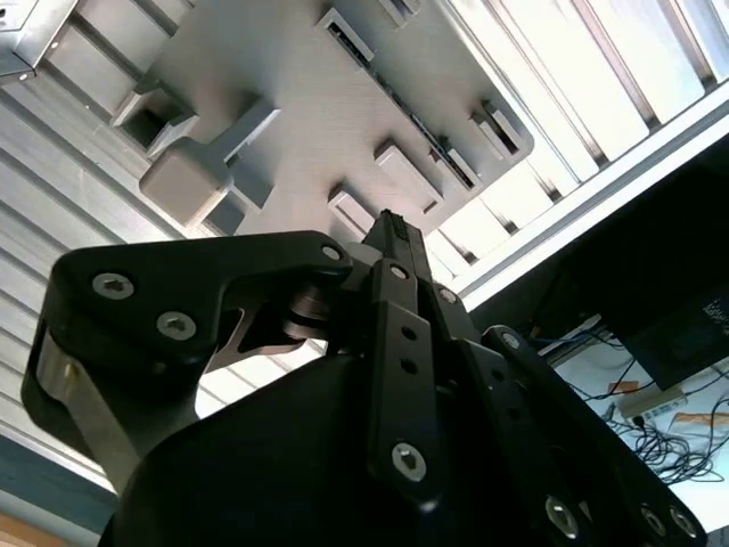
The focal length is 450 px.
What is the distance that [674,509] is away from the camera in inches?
3.32

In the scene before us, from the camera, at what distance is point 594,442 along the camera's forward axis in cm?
9.3

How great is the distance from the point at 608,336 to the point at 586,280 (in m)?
0.173

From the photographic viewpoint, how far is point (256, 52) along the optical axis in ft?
0.944

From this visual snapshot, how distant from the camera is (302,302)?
11.1 centimetres

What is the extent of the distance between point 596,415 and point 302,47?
269 mm

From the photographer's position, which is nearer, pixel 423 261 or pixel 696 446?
pixel 423 261

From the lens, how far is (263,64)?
291 mm

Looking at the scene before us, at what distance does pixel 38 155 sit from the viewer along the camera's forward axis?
0.328 meters

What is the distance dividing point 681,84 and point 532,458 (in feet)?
1.079

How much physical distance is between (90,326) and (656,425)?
5.803ft

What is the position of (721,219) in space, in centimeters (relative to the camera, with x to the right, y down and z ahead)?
(82.2, -11.6, 102.3)

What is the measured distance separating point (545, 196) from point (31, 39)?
36.3cm

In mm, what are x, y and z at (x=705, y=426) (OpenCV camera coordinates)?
(1107, 507, 1441)

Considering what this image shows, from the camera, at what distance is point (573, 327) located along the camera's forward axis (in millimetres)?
1155

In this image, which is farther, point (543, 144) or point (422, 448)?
point (543, 144)

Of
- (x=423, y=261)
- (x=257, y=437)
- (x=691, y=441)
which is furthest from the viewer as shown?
(x=691, y=441)

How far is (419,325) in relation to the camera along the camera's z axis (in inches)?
3.99

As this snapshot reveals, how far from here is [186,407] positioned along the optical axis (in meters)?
0.077

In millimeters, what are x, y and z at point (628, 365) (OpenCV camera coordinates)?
(793, 286, 1339)

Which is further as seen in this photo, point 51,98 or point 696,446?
point 696,446

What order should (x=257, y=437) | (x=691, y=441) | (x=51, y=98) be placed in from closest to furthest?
(x=257, y=437)
(x=51, y=98)
(x=691, y=441)

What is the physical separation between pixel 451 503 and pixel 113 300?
0.064 m
